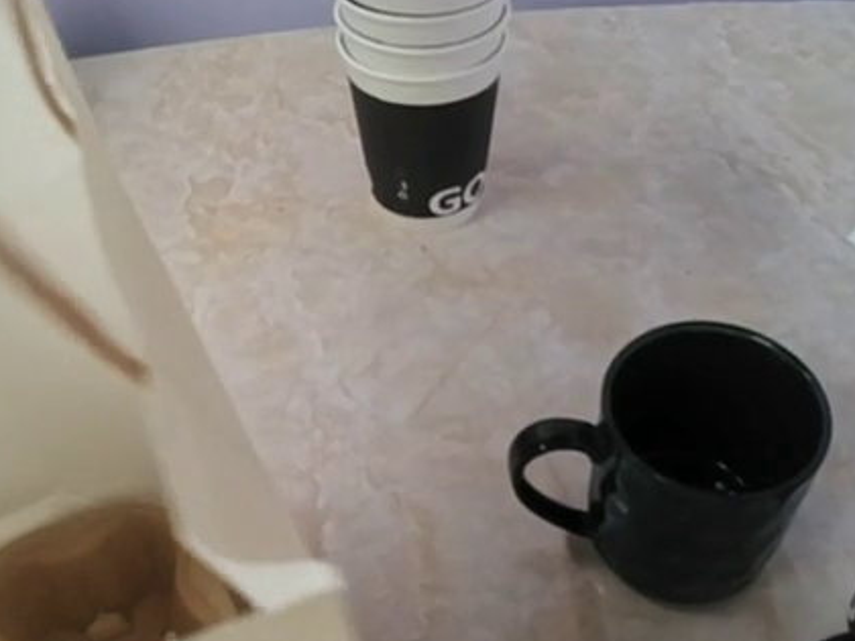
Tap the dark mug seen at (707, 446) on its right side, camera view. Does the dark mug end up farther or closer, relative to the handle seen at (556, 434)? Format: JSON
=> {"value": "closer"}
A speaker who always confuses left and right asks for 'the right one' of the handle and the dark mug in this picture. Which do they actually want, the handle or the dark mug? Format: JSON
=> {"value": "the handle"}
